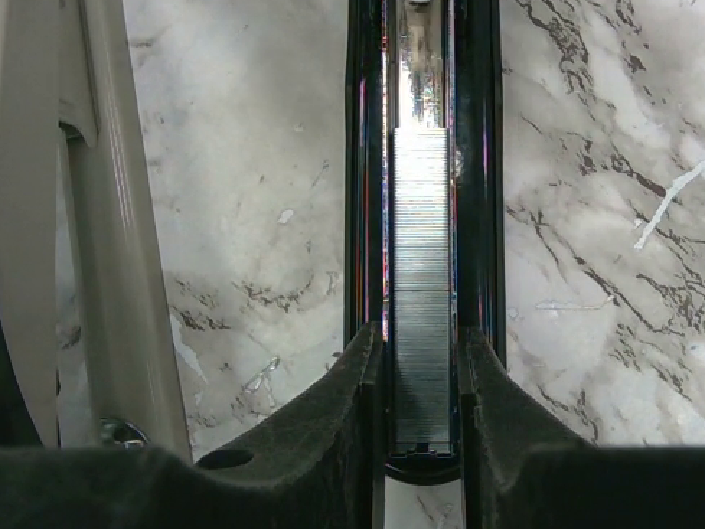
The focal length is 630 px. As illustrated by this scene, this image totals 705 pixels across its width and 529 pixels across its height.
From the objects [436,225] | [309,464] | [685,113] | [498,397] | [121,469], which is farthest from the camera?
[685,113]

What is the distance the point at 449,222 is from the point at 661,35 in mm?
81

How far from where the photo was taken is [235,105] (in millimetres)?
172

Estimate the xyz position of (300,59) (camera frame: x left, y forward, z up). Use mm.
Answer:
(13, 168, 54)

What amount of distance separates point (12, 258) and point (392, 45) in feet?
0.28

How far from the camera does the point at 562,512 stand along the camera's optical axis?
0.101 feet

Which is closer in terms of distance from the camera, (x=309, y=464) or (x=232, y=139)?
(x=309, y=464)

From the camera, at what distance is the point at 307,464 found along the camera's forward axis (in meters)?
0.07

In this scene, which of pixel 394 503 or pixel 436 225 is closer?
pixel 436 225

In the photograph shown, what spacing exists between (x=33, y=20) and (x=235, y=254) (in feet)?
0.22

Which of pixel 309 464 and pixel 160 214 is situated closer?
pixel 309 464

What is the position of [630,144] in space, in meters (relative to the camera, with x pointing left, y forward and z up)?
(-0.071, 0.152, 0.031)

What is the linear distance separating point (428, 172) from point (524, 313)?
0.169 ft

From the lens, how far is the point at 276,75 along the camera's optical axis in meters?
0.17

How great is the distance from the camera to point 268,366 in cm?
17.1

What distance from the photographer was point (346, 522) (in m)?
0.07

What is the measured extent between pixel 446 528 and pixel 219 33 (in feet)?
0.47

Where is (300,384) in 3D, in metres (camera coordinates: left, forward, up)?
(0.013, 0.170, -0.032)

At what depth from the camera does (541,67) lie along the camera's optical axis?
6.15 inches

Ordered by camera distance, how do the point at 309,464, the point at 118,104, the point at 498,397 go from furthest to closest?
the point at 118,104 > the point at 498,397 > the point at 309,464

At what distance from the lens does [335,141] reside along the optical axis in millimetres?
167

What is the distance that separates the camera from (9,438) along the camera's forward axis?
0.12m

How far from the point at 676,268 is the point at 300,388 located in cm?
10.3
